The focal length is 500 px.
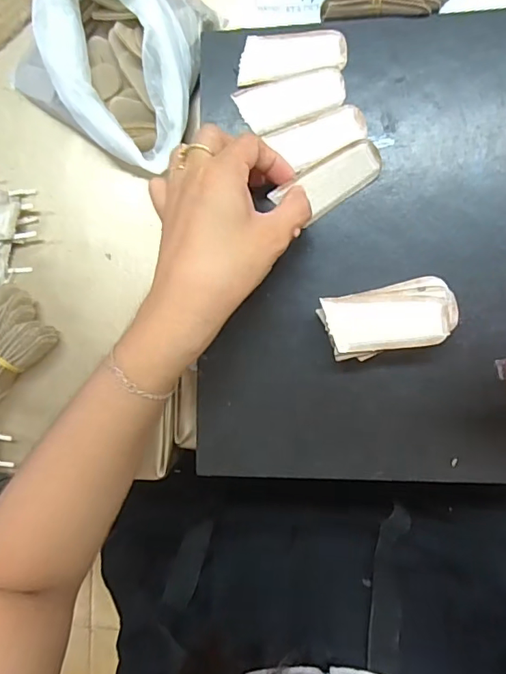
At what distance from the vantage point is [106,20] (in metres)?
0.336

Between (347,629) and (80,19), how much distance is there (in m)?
0.451

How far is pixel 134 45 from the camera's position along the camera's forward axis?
32.0 centimetres

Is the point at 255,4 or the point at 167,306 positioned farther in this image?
the point at 255,4

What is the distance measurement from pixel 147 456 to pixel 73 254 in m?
0.156

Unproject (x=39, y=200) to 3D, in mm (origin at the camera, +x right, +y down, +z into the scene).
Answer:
(-159, -102, 373)

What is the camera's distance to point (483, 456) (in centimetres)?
32.1

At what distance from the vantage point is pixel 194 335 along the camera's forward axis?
266 mm

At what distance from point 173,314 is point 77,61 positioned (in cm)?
19.5

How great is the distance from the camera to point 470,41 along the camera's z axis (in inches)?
12.25

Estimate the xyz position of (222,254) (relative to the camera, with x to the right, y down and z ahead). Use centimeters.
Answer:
(-1.6, -4.3, 26.1)

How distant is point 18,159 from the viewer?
376 mm

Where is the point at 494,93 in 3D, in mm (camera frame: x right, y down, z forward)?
(155, -156, 311)

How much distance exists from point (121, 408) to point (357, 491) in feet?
0.759

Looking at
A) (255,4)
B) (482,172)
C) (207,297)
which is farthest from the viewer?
(255,4)

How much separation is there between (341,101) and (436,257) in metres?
0.121

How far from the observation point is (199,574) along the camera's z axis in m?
0.416

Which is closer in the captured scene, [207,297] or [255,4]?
[207,297]

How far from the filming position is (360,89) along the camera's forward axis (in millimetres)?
322

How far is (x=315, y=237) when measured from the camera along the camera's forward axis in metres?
0.331

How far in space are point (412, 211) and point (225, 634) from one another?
0.333 meters

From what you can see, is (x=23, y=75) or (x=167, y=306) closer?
(x=167, y=306)

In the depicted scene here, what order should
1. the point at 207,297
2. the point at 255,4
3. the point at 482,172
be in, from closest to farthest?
the point at 207,297
the point at 482,172
the point at 255,4
